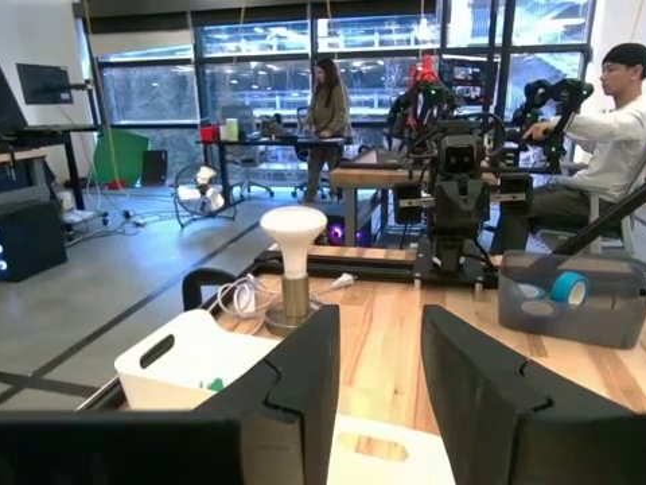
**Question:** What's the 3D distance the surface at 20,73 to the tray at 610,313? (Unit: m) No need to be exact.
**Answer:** 4.4 meters.

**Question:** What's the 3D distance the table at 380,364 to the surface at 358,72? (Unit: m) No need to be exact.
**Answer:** 4.5 meters.

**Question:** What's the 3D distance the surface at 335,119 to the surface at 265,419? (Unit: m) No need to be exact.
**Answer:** 3.9 meters.

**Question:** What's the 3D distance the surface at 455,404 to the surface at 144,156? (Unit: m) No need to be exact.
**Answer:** 5.7 meters.

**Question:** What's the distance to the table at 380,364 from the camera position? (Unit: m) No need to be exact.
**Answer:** 0.6 meters.

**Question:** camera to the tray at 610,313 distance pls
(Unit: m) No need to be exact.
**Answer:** 0.6 meters.

